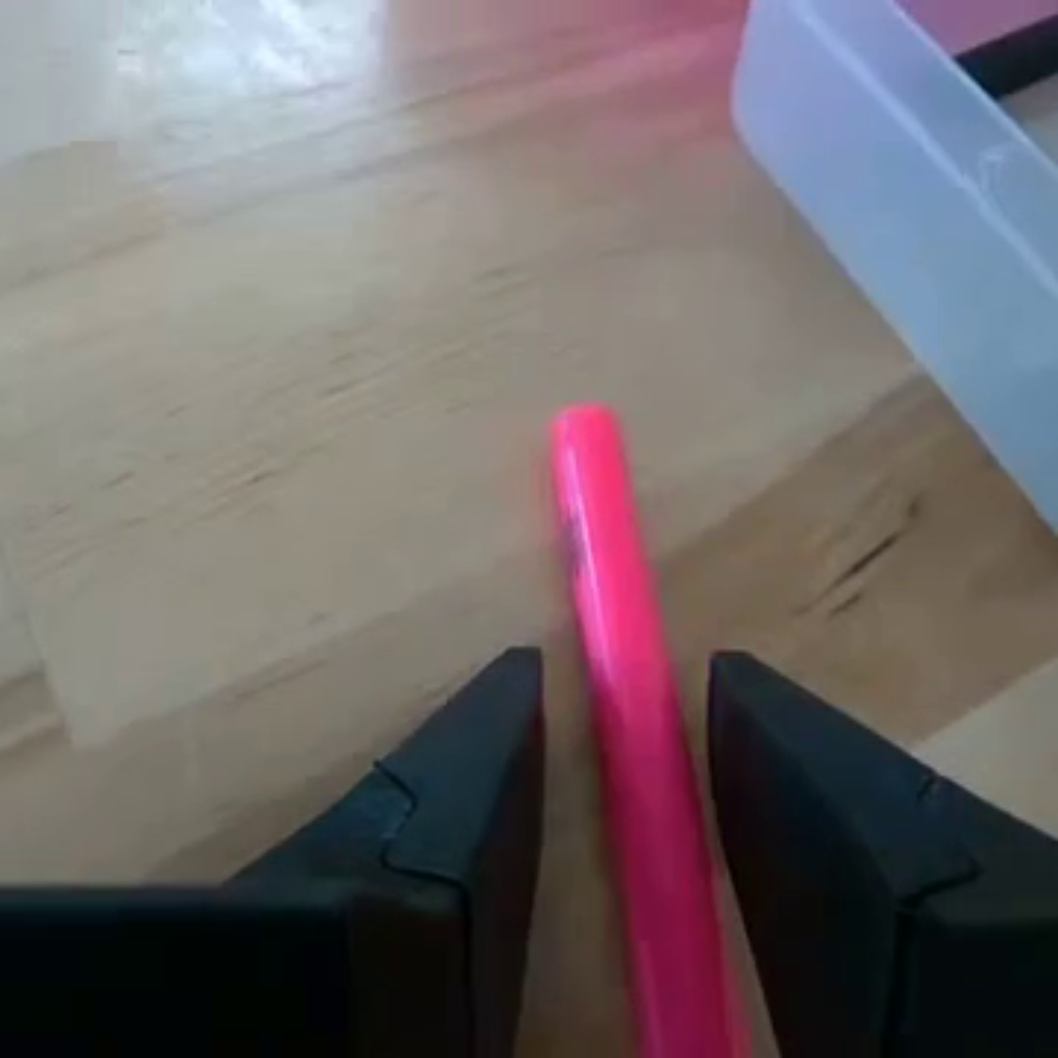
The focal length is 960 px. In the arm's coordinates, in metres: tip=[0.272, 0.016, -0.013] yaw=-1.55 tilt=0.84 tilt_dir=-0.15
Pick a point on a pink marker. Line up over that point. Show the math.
Pink marker: at (612, 615)
Where the gripper would land: (635, 702)
Error right in the picture ≈ -0.005 m
Error up in the picture ≈ 0.006 m
Picture right, in the arm's axes = (cos(yaw), sin(yaw)) = (cos(-1.55), sin(-1.55)) = (0.021, -1.000)
Picture up, in the arm's axes = (-sin(yaw), cos(yaw)) = (1.000, 0.021)
Move = error right · picture right + error up · picture up = -0.005 · (0.021, -1.000) + 0.006 · (1.000, 0.021) = (0.006, 0.005) m
Goal = tip + move = (0.272, 0.016) + (0.006, 0.005) = (0.278, 0.021) m
Distance to move = √(0.006² + 0.005²) = 0.008 m
Lined up already (within 0.02 m)? 0.008 < 0.02, so yes
